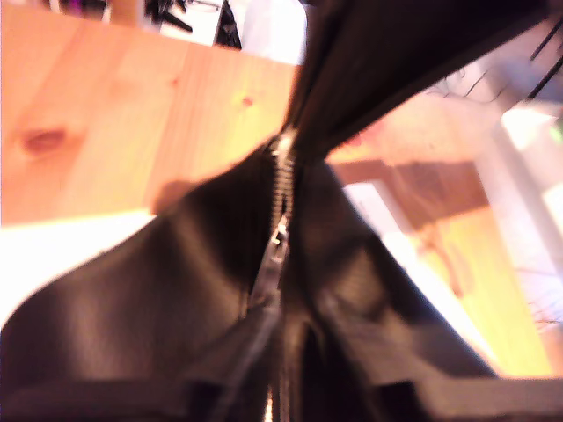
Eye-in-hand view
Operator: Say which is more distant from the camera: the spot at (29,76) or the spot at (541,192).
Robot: spot at (541,192)
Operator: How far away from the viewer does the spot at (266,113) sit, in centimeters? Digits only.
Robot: 34.2
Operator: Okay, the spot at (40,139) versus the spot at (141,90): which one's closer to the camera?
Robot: spot at (40,139)
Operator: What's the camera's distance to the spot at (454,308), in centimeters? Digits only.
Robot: 26.9
